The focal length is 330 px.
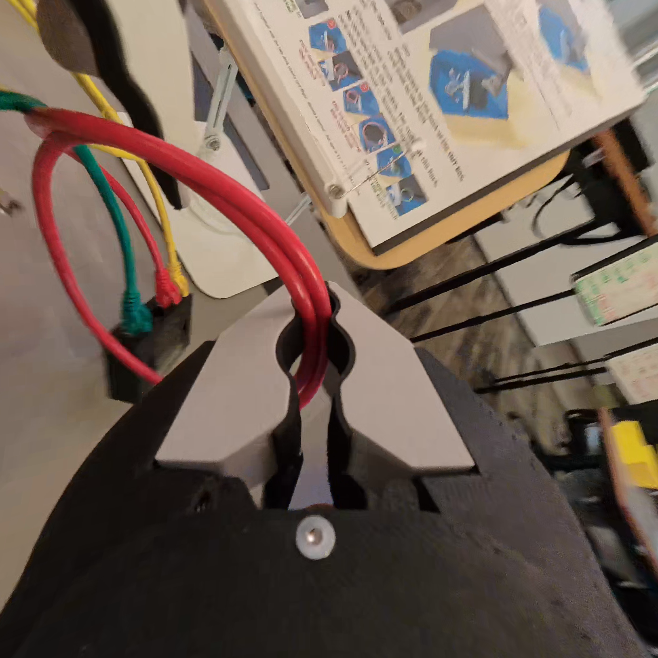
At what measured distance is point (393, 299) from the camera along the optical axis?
2.180 meters

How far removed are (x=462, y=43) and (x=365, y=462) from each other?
355mm

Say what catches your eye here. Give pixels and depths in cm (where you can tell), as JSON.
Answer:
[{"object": "green plug", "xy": [133, 312], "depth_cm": 20.4}, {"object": "small black switch", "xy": [143, 354], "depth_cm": 21.2}, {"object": "doubled red ethernet cord", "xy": [219, 186]}, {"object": "yellow plug", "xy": [179, 280], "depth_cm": 25.0}]

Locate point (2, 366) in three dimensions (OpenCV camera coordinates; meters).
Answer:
(-0.220, 0.025, 0.210)

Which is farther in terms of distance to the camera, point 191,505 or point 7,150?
point 7,150

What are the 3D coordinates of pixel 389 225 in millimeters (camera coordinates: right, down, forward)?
(50, -87, 270)

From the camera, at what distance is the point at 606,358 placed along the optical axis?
1.249m

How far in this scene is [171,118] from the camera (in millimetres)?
97

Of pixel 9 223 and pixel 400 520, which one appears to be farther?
pixel 9 223

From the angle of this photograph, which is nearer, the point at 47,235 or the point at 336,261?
the point at 47,235

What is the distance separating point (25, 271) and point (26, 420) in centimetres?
11.1

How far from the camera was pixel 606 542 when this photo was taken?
7.636 feet

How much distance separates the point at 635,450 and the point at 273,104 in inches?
101.09

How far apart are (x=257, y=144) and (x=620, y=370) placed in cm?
146.9

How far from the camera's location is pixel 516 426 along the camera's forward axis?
3033 millimetres

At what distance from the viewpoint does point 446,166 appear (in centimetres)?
27.8

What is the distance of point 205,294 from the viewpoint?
339 millimetres

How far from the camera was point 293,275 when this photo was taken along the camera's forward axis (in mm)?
98
